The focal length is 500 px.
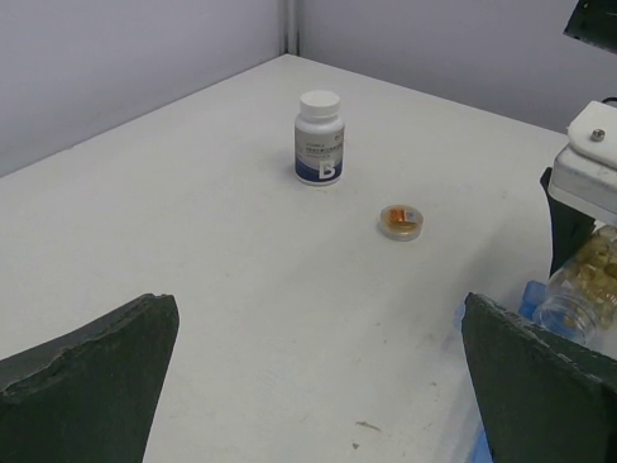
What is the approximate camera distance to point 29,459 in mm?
77

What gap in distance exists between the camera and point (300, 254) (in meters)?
0.44

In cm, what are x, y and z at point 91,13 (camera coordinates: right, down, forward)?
(-24.6, -24.8, 56.9)

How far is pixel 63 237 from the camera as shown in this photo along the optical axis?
455 millimetres

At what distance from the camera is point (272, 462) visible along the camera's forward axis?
293 mm

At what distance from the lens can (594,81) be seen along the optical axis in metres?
0.61

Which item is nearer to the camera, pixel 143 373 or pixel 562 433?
pixel 562 433

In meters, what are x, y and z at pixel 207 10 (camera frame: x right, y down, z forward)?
(-0.141, -0.309, 0.702)

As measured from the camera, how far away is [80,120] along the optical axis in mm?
607

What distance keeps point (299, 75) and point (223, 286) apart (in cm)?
45.1

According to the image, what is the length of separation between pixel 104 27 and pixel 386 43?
15.87 inches

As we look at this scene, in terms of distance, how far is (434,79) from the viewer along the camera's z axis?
744 mm

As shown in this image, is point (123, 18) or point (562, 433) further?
point (123, 18)

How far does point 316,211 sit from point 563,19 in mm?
403

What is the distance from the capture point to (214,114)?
65.1 centimetres

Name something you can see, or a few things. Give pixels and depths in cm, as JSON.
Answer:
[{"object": "held bottle", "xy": [603, 277], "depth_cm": 31.9}]

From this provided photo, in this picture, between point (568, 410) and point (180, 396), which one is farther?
point (180, 396)
